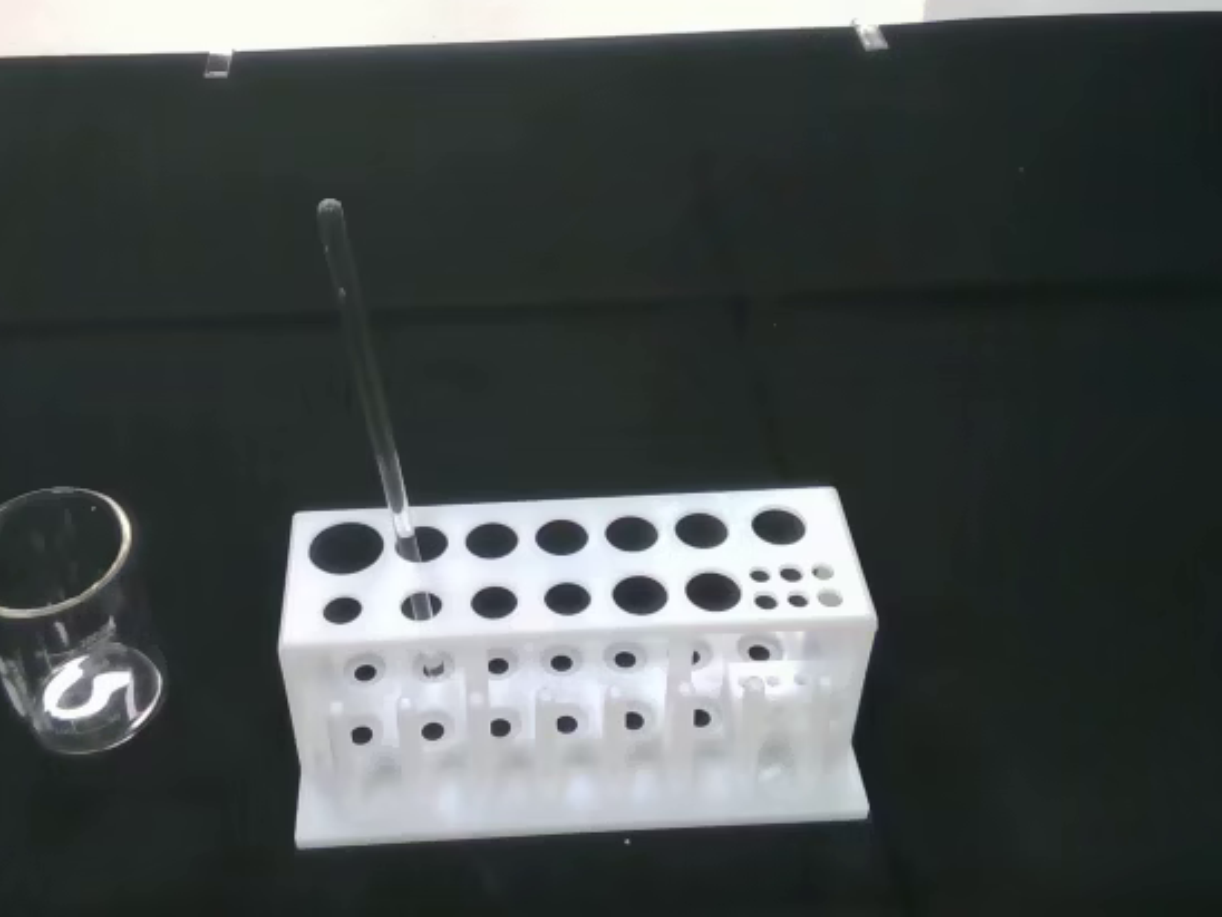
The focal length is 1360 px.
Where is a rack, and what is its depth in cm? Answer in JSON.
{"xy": [576, 672], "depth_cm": 54.0}
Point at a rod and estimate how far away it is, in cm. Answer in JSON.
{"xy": [369, 382], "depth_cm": 49.5}
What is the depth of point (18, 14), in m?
2.449
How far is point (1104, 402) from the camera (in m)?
0.731
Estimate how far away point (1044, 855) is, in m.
0.538
